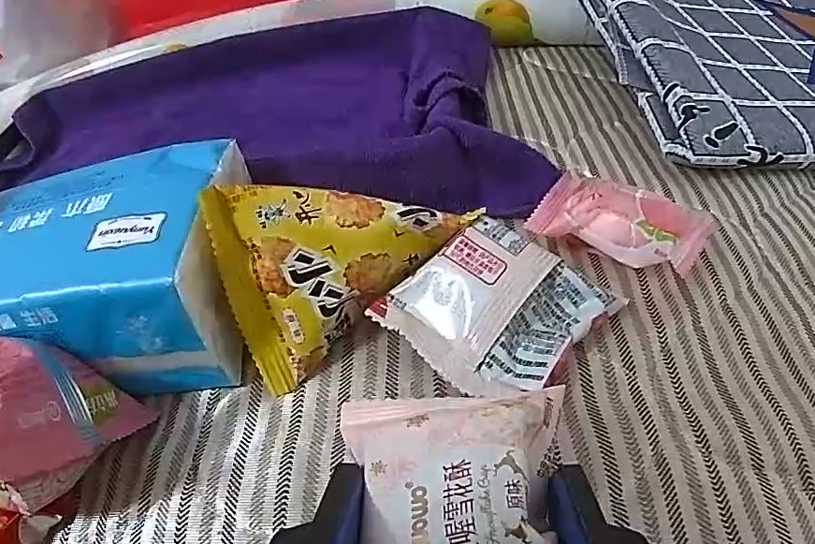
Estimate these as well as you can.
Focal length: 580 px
Question: Which way across the photo must the yellow triangular bag at (327, 265) be dragged so that it reaches the blue tissue pack? Answer right or left.
Answer: left

Question: The checked cloth at (747, 50) is the goal; which way does the pink bag at (19, 415) move relative to the camera: farther or closer?
Answer: farther

Question: quick depth q: does the white packet at (494, 312) need to go farther from the cam or closer to the cam to get to the checked cloth at (747, 50)?
Answer: farther

Question: Versus the checked cloth at (747, 50), is the blue tissue pack further right or further left in the image?
Answer: left

